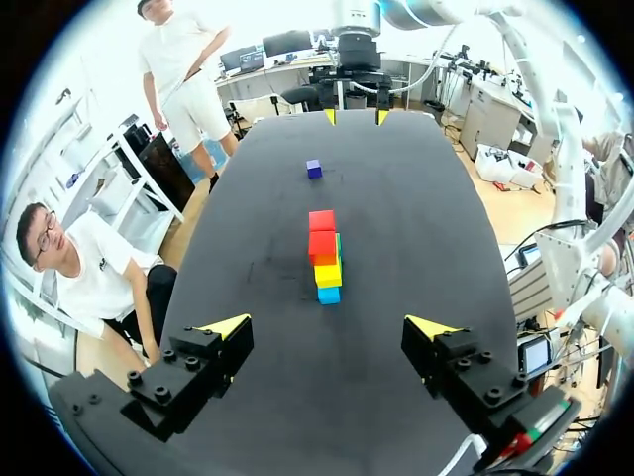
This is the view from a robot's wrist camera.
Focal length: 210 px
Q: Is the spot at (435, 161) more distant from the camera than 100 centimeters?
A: nope
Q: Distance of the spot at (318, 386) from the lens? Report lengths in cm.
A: The spot at (318, 386) sits about 25.0 centimeters away.
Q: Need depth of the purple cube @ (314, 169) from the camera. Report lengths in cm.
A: Its depth is about 44.9 centimeters.
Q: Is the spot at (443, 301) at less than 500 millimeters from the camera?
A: yep
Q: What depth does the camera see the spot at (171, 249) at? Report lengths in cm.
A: Maybe 138.3 centimeters.
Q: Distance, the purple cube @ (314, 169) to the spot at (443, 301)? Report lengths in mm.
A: About 375 millimeters apart.
